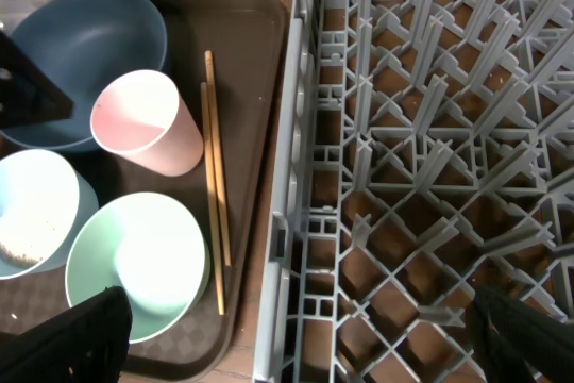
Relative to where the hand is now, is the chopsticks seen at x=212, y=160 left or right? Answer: left
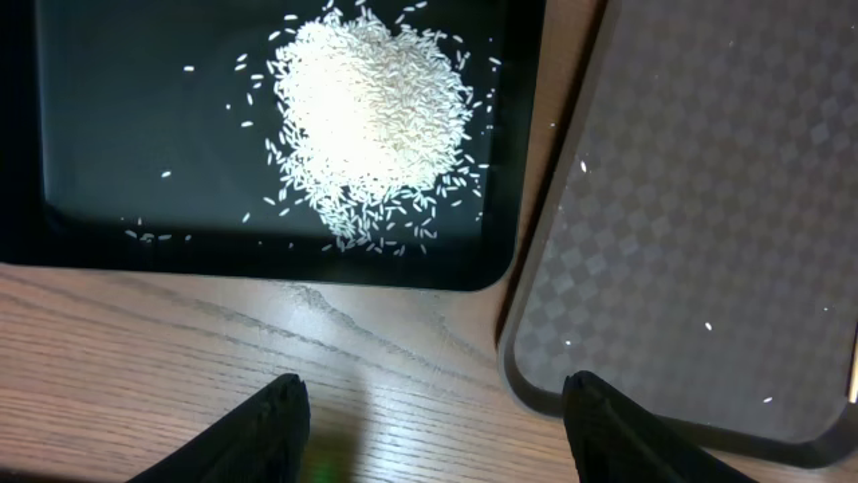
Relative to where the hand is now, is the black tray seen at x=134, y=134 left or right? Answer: left
